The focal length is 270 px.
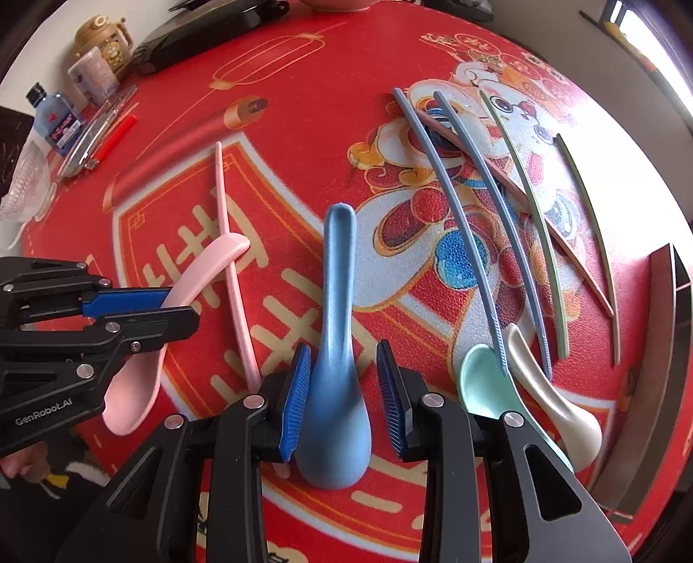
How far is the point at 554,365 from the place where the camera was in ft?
0.403

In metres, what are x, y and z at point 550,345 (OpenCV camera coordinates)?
(0.129, 0.036, 0.126)

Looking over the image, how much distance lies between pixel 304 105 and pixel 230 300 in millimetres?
164

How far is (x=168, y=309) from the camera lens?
107mm

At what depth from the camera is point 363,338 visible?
13.2 cm

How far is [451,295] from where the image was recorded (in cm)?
13.6

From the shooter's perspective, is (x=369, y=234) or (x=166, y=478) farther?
(x=369, y=234)

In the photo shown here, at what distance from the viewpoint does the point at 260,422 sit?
72mm

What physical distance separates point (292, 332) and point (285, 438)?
0.068 meters

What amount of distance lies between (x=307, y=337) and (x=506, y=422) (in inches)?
3.90

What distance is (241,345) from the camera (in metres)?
0.126

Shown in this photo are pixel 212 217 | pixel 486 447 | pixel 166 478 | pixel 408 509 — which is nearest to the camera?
pixel 166 478

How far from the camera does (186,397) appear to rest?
0.124 metres

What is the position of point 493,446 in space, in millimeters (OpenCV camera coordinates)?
(47, 50, 63)

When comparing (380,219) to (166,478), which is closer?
(166,478)

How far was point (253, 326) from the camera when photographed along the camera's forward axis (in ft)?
0.442

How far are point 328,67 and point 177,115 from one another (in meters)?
0.158

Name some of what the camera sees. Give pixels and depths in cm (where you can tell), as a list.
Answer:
- green spoon [480,380]: 11.7 cm
- cream spoon [549,389]: 11.5 cm
- blue spoon [340,259]: 13.2 cm
- metal holder [666,325]
